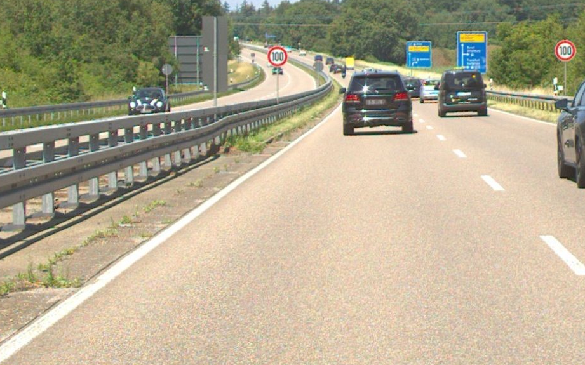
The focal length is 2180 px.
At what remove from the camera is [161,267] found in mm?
17506

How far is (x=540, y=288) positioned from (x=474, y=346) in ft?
10.9

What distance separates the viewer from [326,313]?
14.0 m

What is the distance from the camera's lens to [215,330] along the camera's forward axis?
43.2 feet

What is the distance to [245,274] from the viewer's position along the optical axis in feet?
55.3

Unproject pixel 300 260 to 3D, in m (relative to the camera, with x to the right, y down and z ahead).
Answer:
(0.07, 0.64, 18.07)

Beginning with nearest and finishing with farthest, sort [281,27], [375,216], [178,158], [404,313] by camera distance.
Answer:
[404,313] < [375,216] < [178,158] < [281,27]

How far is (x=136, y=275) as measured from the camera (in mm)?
16856

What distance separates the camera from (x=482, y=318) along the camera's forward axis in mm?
13770

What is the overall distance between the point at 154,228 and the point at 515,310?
8205mm

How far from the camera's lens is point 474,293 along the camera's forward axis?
15.3 meters

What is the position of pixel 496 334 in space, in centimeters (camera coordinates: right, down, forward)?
(120, 90, 1286)

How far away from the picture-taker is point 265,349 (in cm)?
1224

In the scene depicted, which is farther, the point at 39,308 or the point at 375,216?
the point at 375,216

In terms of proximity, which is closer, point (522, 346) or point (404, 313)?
point (522, 346)

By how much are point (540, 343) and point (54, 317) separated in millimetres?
3262

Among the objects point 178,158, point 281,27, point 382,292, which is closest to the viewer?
point 382,292

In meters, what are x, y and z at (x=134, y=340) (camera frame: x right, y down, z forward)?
(-0.91, 0.91, 12.71)

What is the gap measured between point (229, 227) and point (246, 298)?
6846mm

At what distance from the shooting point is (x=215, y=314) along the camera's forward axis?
46.2 ft

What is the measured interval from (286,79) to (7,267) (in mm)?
60154

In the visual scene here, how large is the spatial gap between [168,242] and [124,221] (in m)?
3.16

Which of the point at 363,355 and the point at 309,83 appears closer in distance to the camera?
the point at 363,355
